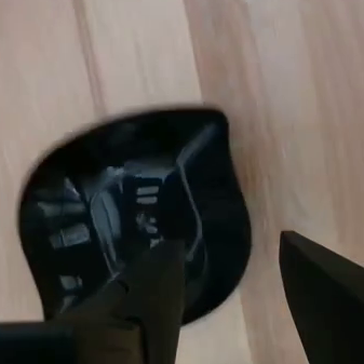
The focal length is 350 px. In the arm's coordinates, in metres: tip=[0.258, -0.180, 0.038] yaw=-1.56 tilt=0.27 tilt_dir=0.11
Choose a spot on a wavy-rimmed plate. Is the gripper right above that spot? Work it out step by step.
Wavy-rimmed plate: pixel (134, 229)
Going straight down, the gripper lands at: (224, 227)
Gap right in the image ~ -0.035 m
Gap up in the image ~ -0.001 m
Image right, in the arm's axes = (cos(yaw), sin(yaw)) = (cos(-1.56), sin(-1.56)) = (0.011, -1.000)
Image up, in the arm's axes = (-sin(yaw), cos(yaw)) = (1.000, 0.011)
Move = gap right * image right + gap up * image up = -0.035 * (0.011, -1.000) + (-0.001) * (1.000, 0.011) = (-0.001, 0.035) m
Goal = tip + move = (0.258, -0.180) + (-0.001, 0.035) = (0.257, -0.145) m
Length of the move = sqrt((-0.001)**2 + 0.035**2) = 0.035 m
Lined up (within 0.02 m)? 0.035 >= 0.02, so no
